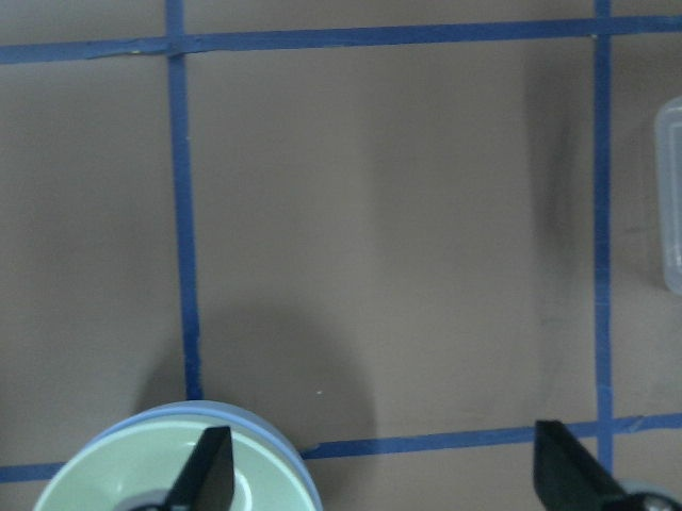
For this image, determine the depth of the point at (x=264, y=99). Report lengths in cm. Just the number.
28.2
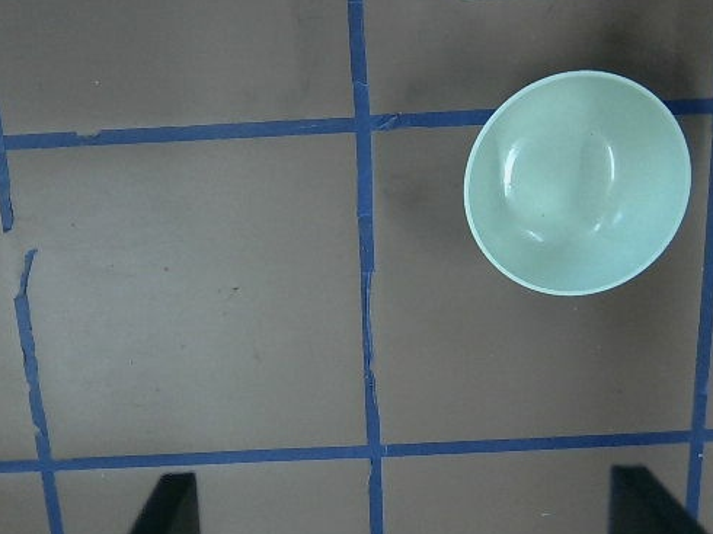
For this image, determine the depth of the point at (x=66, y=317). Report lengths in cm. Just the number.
48.2
